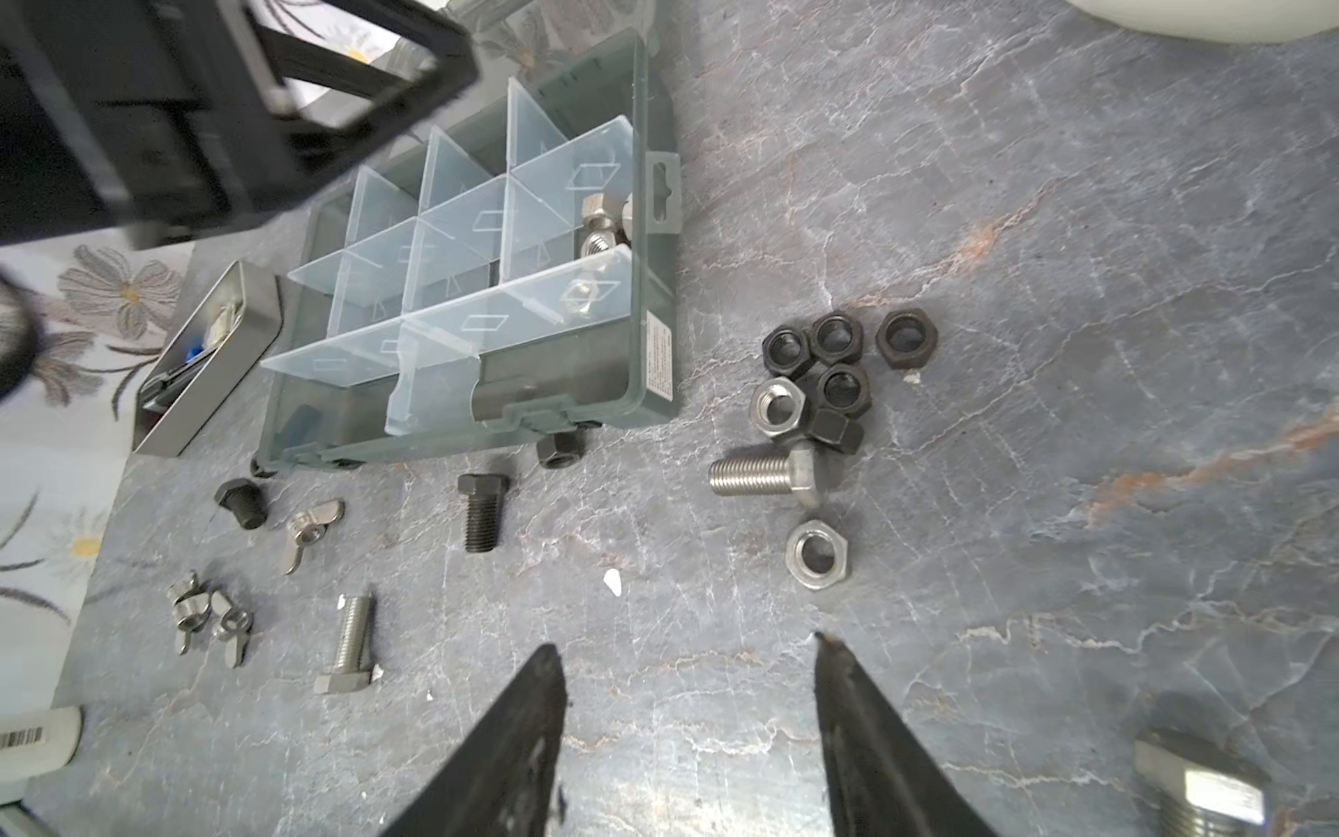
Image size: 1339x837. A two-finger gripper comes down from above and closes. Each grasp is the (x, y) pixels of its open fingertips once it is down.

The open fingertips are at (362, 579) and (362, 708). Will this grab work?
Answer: Yes

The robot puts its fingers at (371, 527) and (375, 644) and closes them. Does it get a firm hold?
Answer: No

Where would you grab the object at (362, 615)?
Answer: [[335, 654], [389, 648]]

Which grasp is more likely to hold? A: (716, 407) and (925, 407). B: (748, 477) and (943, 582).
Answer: A

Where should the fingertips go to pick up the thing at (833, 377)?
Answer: [[732, 422], [901, 401]]

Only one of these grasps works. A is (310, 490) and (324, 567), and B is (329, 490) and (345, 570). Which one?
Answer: A

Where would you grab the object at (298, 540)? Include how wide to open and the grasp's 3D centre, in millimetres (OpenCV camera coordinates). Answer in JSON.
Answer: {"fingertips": [[303, 502], [321, 567]], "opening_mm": 60, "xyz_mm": [-275, 90, 346]}

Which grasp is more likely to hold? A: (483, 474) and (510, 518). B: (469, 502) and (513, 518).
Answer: B

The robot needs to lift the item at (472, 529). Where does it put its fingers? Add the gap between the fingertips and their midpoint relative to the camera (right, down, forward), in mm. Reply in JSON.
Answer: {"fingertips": [[460, 545], [519, 519]], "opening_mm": 46, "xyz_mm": [-112, 69, 268]}

